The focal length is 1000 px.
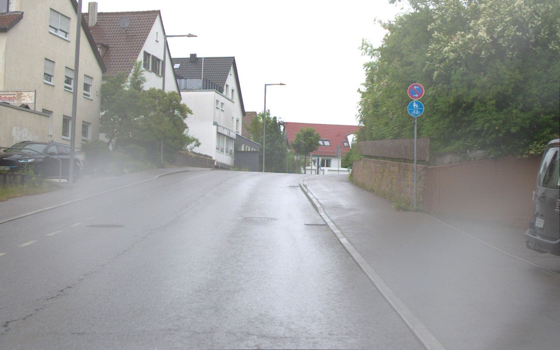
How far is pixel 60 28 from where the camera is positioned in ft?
173

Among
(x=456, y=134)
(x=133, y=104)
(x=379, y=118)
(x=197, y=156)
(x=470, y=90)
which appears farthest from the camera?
(x=197, y=156)

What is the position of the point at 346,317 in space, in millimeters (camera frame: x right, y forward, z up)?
(651, 9501, -1378)

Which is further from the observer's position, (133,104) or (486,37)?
(133,104)

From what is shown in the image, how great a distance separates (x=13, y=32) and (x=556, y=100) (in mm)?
30959

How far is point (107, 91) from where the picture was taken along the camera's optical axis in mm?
58230

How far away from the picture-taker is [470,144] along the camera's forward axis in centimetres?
2534

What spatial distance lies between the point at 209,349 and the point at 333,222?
14194 millimetres

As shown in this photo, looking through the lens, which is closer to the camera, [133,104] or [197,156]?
[133,104]

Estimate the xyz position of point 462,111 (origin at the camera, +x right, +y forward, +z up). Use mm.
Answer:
(4828, 26193, 1559)

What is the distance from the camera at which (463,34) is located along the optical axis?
994 inches

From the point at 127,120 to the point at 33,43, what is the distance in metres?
9.37

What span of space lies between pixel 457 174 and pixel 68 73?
1294 inches

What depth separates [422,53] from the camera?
2754cm

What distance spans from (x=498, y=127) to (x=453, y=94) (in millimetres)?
1895

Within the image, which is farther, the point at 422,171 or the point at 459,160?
the point at 422,171

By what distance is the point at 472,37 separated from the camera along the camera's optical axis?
24.7 meters

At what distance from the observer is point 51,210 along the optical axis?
23.0m

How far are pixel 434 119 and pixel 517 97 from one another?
5656mm

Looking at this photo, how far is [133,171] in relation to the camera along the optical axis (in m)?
47.4

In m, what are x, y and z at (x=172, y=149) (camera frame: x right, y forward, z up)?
(-7.04, 66.49, 1.44)

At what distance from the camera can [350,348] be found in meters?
7.93

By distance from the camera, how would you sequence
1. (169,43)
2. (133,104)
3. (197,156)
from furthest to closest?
(169,43) > (197,156) > (133,104)
